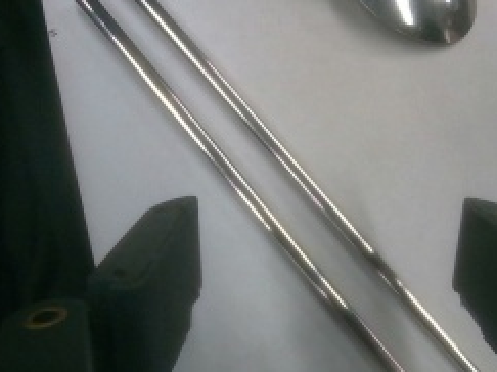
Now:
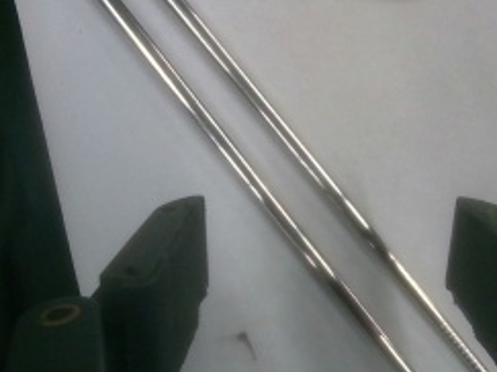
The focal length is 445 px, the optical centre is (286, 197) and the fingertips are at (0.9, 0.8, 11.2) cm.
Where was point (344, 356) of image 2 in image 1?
out of view
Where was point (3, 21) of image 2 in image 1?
[41, 87]
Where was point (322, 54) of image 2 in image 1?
[340, 107]
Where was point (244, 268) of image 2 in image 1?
[273, 322]
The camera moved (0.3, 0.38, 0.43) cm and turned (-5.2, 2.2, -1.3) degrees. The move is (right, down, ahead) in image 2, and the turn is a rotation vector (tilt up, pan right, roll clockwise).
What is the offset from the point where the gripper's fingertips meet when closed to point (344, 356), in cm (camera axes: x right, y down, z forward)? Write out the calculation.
Match in image 1: out of view, so can't triangulate
Depth by eye ≈ 13.8 cm
Right of the camera = (x - centre x) × depth / focal length = (344 - 286) × 13.8 / 445 = 1.8 cm
Down from the camera = (y - centre y) × depth / focal length = (356 - 197) × 13.8 / 445 = 4.9 cm
Offset = (right, down, depth) - fingertips = (1.8, 4.9, 13.8) - (0.9, 0.8, 11.2) = (0.9, 4.1, 2.6) cm
Would closing now pinch that exact spot? no
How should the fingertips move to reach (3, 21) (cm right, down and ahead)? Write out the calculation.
Match in image 1: (41, 87)
Lens distortion: small, but the shift is too small to rely on once the turn is undone
Depth by eye ≈ 19.5 cm
Right of the camera ≈ -12.6 cm
Down from the camera ≈ -7.8 cm
Offset = (right, down, depth) - fingertips = (-12.6, -7.8, 19.5) - (0.9, 0.8, 11.2) = (-13.5, -8.6, 8.3) cm
Would closing now pinch that exact spot? no
